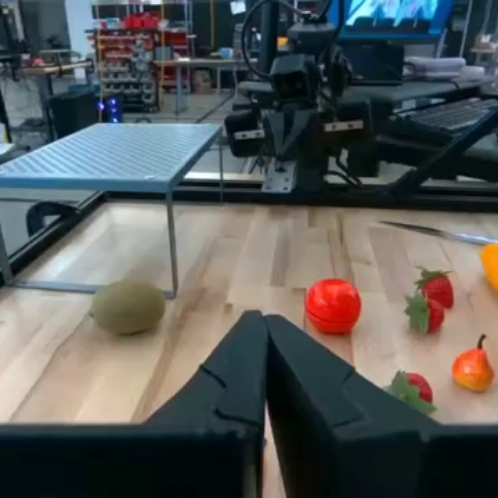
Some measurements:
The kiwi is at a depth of fifteen inches.
